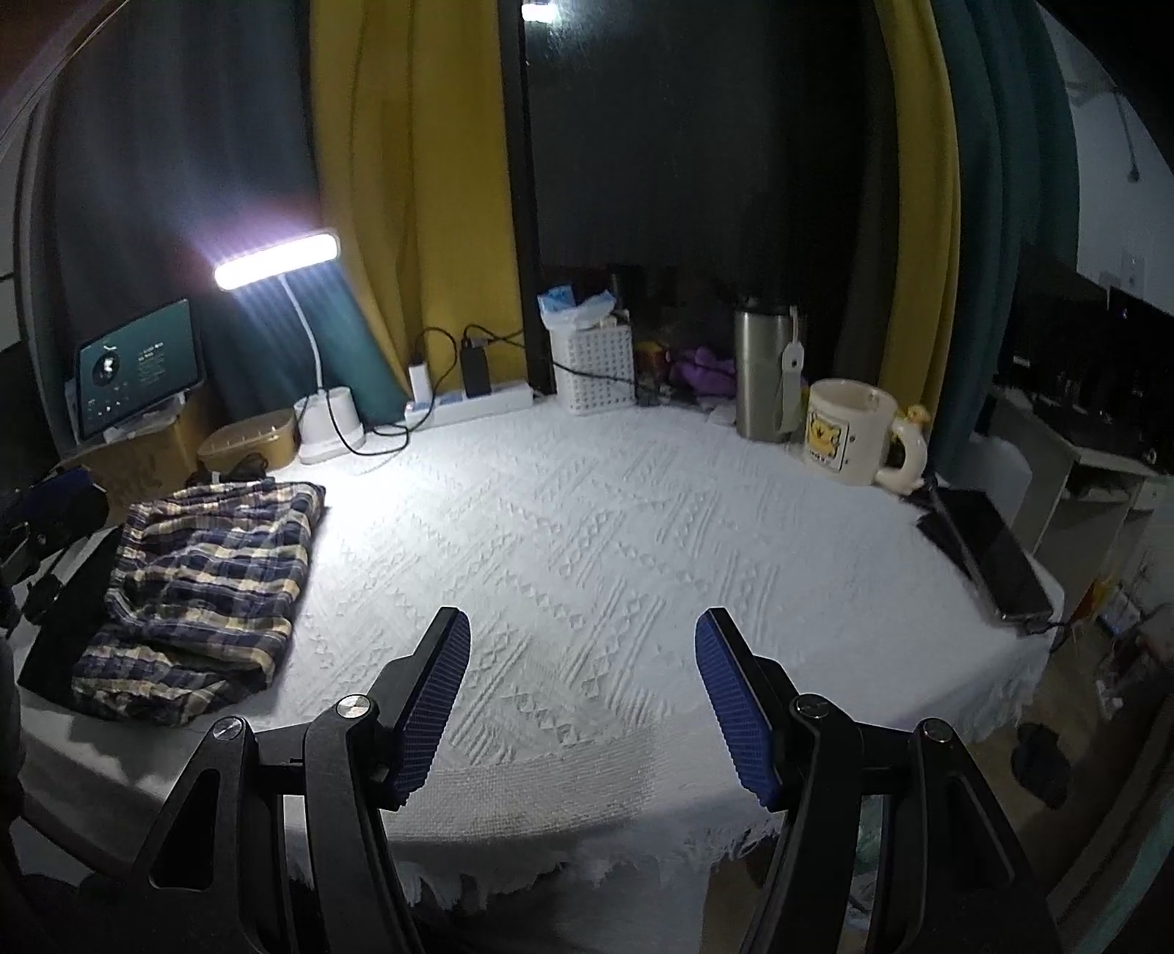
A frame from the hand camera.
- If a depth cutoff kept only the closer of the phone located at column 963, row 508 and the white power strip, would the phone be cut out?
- No.
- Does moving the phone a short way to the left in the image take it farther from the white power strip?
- No.
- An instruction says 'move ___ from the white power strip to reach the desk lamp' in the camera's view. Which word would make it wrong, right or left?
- Right.
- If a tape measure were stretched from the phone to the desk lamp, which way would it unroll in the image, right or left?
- Left.
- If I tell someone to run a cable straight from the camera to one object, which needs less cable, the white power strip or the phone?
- The phone.
